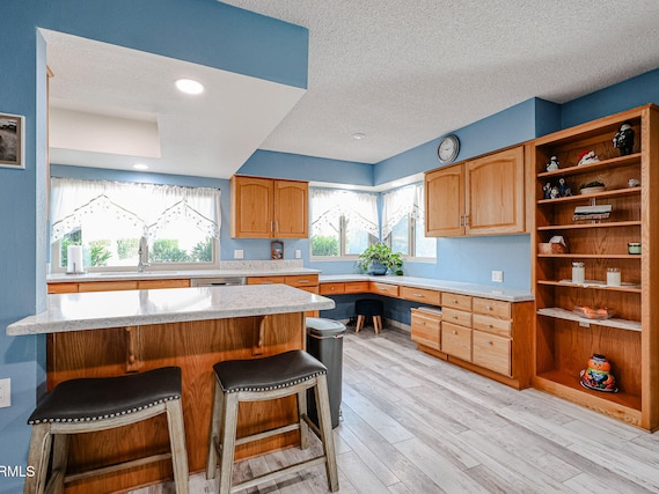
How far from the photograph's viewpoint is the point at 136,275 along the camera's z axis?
350 cm

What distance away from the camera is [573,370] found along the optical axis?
3.02m

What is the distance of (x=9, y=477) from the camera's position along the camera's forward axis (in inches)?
54.6

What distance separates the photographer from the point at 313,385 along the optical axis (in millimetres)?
1639

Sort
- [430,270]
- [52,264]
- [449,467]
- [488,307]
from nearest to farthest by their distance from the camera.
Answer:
[449,467], [488,307], [52,264], [430,270]

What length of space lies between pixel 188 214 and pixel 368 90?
281cm

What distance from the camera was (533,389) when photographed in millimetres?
2972

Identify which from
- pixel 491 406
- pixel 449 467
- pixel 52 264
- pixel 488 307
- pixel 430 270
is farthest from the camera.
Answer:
pixel 430 270

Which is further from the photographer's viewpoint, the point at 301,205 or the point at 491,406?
the point at 301,205

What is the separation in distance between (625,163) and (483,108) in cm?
121

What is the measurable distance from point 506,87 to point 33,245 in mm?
3341

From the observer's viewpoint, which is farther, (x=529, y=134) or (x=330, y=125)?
(x=330, y=125)

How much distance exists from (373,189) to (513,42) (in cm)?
335

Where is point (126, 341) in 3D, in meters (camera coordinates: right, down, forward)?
(-1.01, 0.47, 1.64)

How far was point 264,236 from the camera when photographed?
4402mm

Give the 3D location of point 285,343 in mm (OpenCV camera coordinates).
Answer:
(-268, 579, 2004)

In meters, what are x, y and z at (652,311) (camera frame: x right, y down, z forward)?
(2.18, 0.44, 2.31)

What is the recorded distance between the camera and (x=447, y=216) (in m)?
3.90

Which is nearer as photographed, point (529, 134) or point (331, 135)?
point (529, 134)

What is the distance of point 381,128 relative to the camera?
3.70 meters

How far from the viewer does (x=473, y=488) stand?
1725 millimetres

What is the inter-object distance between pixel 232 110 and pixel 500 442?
9.23 feet

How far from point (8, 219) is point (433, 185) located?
3.84 m
